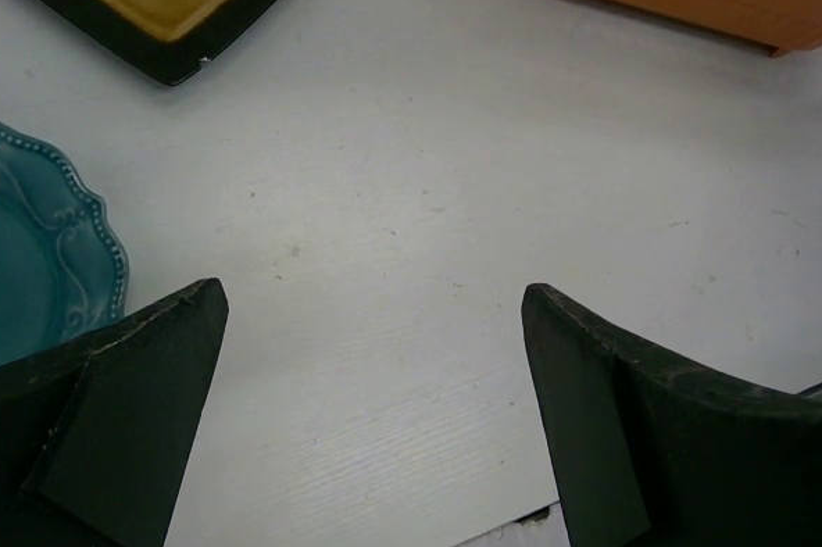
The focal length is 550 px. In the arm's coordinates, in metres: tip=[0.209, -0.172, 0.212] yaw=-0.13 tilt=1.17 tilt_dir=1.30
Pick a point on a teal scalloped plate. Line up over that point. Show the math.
Teal scalloped plate: pixel (20, 256)
Spot straight below the gripper: (284, 339)
Gap right in the picture ≈ -0.146 m
Gap up in the picture ≈ 0.040 m
Picture right, in the arm's axes = (cos(yaw), sin(yaw)) = (cos(-0.13), sin(-0.13)) = (0.992, -0.130)
Picture up, in the arm's axes = (-sin(yaw), cos(yaw)) = (0.130, 0.992)
Move = gap right × picture right + gap up × picture up = -0.146 × (0.992, -0.130) + 0.040 × (0.130, 0.992) = (-0.140, 0.059) m
Target = tip + move = (0.209, -0.172) + (-0.140, 0.059) = (0.069, -0.113) m
Length of the move = √((-0.140)² + 0.059²) = 0.152 m
Lined up already (within 0.02 m)? 0.152 ≥ 0.02, so no
